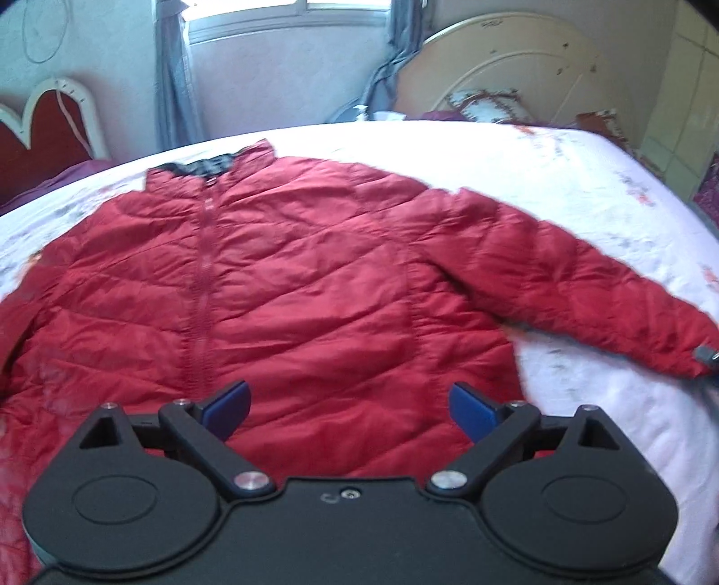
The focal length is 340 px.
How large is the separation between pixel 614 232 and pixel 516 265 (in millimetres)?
242

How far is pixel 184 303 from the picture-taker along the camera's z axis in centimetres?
24.0

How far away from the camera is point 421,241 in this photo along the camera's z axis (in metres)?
0.29

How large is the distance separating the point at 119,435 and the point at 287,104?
1.42 metres

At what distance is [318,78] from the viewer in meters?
1.12

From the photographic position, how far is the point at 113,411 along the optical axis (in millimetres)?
79

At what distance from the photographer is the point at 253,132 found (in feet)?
4.03

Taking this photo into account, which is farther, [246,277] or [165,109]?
[165,109]

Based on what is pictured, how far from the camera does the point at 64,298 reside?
236 millimetres

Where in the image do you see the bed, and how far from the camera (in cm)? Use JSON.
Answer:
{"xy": [584, 179], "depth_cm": 45.3}

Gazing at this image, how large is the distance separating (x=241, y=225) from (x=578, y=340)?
323 mm

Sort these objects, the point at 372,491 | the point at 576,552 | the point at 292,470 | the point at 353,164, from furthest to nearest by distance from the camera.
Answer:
the point at 353,164
the point at 292,470
the point at 372,491
the point at 576,552

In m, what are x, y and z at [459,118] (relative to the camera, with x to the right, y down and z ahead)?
(0.469, -0.813, 1.223)

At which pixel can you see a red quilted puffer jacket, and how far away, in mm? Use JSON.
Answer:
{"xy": [314, 288], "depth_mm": 255}

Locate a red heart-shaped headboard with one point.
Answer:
[40, 131]

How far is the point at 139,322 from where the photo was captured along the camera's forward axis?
0.740ft

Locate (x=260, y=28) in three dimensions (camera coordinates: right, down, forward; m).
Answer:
(-0.345, -1.057, 0.908)

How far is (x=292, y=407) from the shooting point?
0.613ft

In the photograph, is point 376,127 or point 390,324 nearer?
point 390,324

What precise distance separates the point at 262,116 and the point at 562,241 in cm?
128.3

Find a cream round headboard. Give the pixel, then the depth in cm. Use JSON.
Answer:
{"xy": [516, 72], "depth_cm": 113.0}
